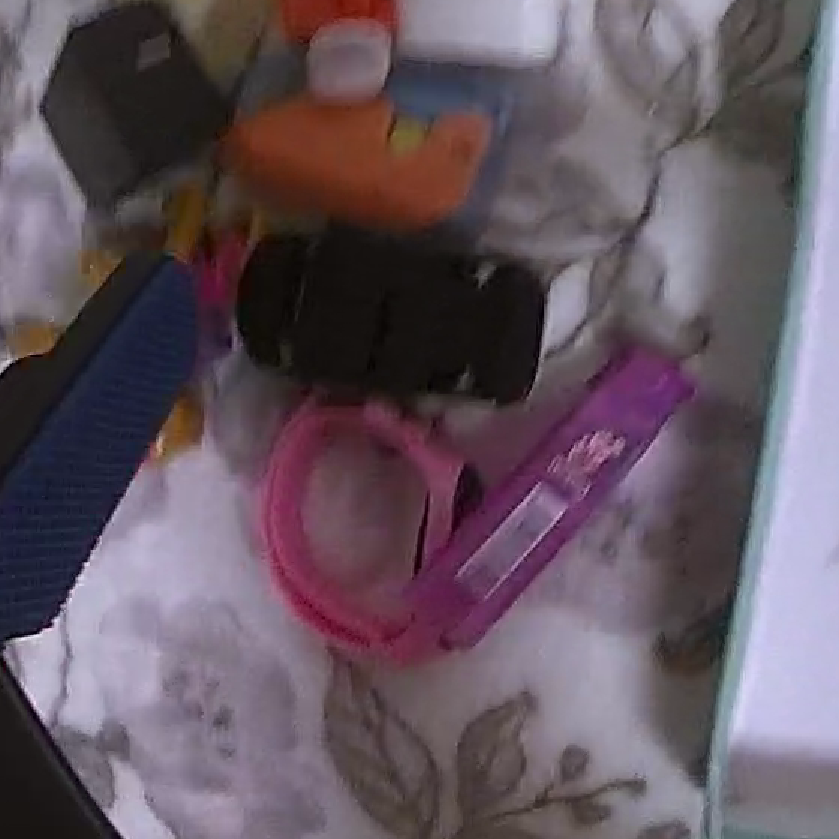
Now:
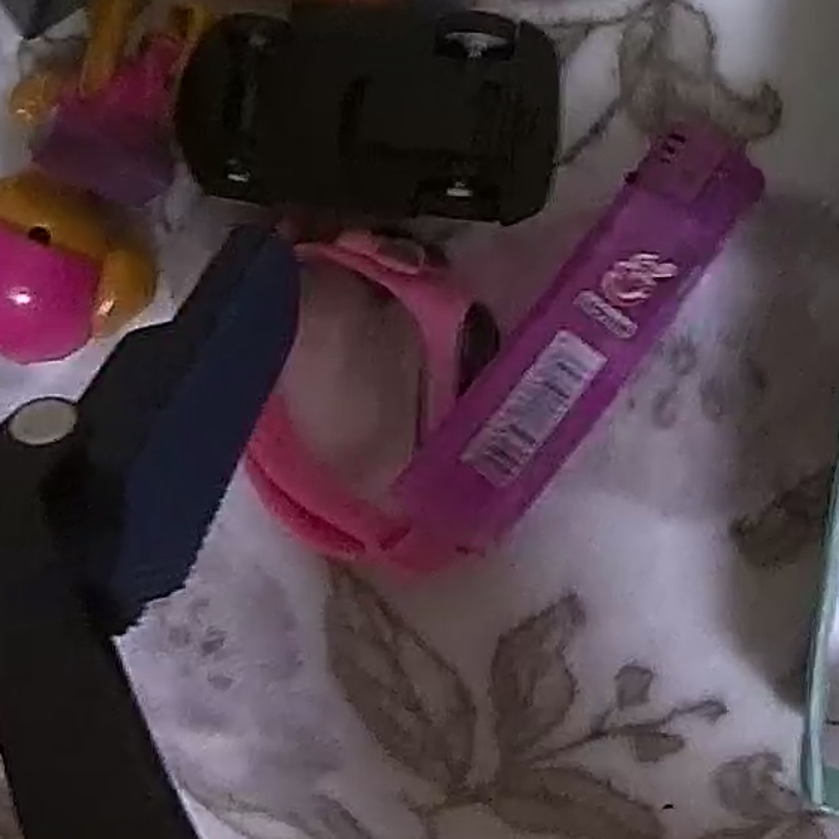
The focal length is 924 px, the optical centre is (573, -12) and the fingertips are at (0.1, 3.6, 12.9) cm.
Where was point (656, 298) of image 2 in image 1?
[609, 466]
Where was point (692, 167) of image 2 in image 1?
[641, 372]
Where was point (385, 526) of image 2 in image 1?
[383, 629]
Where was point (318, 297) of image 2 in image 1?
[335, 452]
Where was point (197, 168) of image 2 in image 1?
[248, 343]
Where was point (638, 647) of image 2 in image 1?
[578, 733]
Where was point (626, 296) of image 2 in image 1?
[586, 464]
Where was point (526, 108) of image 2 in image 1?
[516, 322]
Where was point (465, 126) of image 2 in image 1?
[467, 332]
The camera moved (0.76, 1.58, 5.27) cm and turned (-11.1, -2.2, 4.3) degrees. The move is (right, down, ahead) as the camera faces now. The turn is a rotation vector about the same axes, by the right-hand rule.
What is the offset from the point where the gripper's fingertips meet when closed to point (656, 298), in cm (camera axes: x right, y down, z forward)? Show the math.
Same point in image 1: (609, 466)
Lens distortion: too large to triangulate
Estimated depth ≈ 14.3 cm
Right of the camera ≈ 1.3 cm
Down from the camera ≈ 5.0 cm
Offset = (right, down, depth) - fingertips = (1.3, 5.0, 14.3) - (0.1, 3.6, 12.9) = (1.2, 1.4, 1.4) cm
Would the fingertips close on that exact spot? maybe
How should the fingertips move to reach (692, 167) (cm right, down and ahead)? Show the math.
Same point in image 1: (641, 372)
Lens distortion: too large to triangulate
Estimated depth ≈ 15.2 cm
Right of the camera = (x - centre x) × depth / focal length = (692 - 573) × 15.2 / 924 = 2.0 cm
Down from the camera = (y - centre y) × depth / focal length = (167 - (-12)) × 15.2 / 924 = 2.9 cm
Offset = (right, down, depth) - fingertips = (2.0, 2.9, 15.2) - (0.1, 3.6, 12.9) = (1.9, -0.7, 2.3) cm
Would the fingertips close on that exact spot? no
